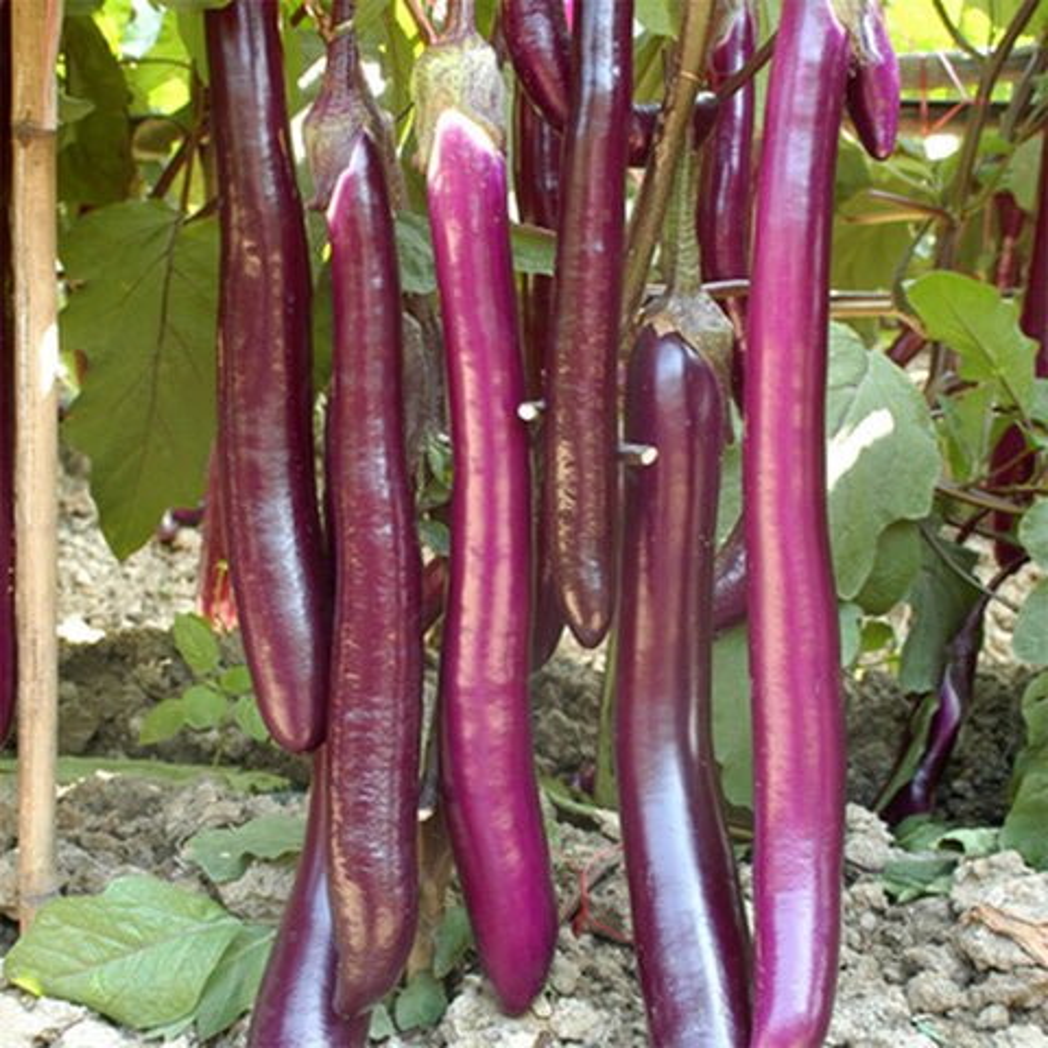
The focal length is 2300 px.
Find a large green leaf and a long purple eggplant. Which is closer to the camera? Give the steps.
Large green leaf: at (140, 359), depth: about 111.2 cm
Long purple eggplant: at (485, 575), depth: about 79.4 cm
Comparison: 79.4 < 111.2
Closer to the camera: long purple eggplant
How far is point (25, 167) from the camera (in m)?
0.921
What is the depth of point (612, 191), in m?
0.779
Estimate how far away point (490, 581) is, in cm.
79.4
